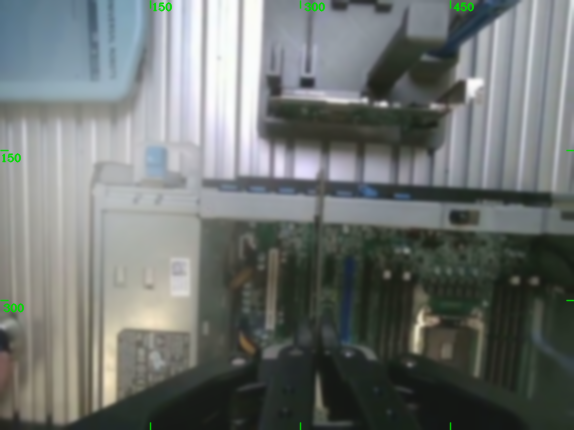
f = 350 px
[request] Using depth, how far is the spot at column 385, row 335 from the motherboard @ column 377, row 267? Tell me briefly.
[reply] roughly 3.0 in
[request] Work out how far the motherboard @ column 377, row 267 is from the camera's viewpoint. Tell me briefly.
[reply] 15.1 in.
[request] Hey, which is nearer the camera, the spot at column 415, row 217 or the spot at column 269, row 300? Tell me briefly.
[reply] The spot at column 415, row 217 is nearer.
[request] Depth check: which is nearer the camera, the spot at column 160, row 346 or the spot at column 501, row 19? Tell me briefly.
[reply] It's the spot at column 160, row 346.
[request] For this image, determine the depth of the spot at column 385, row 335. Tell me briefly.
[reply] Around 15.3 in.
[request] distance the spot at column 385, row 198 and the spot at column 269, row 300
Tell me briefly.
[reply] I'd say 7.4 in.
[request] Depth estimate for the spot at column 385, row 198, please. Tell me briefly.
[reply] Roughly 9.4 in.
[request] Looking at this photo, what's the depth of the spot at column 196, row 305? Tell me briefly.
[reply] 9.5 in, roughly.
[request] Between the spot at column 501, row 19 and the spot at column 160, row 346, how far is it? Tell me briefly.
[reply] That's roughly 18.6 in.
